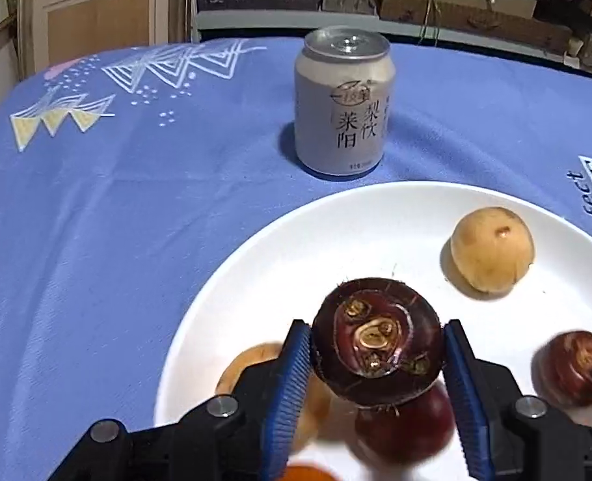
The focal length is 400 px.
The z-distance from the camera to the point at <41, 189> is 0.277 m.
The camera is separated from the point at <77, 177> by 0.283 m.
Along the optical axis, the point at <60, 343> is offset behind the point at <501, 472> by 0.138 m.
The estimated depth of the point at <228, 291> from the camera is 0.180 m.
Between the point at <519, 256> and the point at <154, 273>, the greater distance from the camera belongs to the point at <154, 273>.
